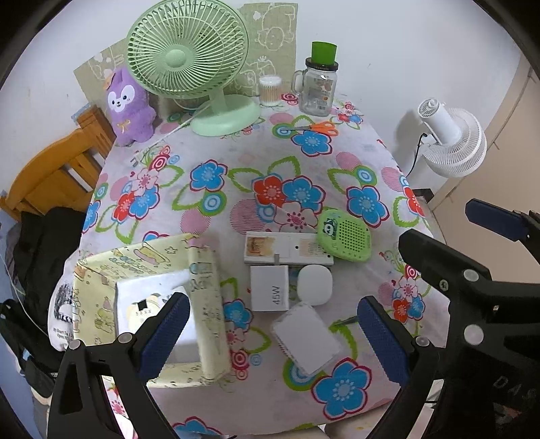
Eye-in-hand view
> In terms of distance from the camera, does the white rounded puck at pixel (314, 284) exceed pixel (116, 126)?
Nope.
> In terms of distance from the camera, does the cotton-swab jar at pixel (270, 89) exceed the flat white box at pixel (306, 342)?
Yep.
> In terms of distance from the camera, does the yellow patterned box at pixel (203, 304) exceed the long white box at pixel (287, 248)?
Nope.
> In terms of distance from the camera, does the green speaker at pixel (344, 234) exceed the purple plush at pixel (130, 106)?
Nope.
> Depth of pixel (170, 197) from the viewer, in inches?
It's 13.6 inches away.
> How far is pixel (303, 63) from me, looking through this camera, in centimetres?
About 41.1 centimetres.
